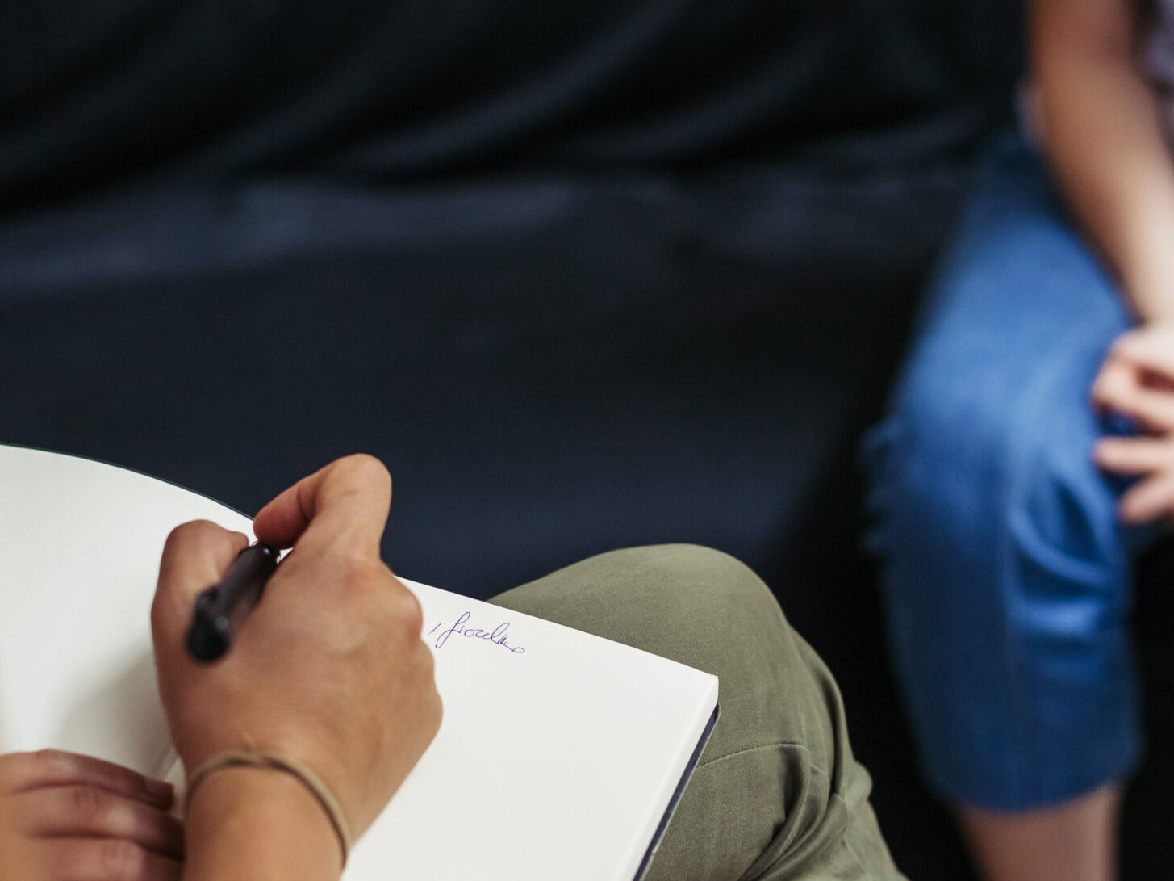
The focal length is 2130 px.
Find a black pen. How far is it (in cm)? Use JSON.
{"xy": [229, 602], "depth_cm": 72.8}
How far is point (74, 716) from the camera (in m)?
0.747
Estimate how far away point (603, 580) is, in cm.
89.0
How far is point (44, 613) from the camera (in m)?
0.778
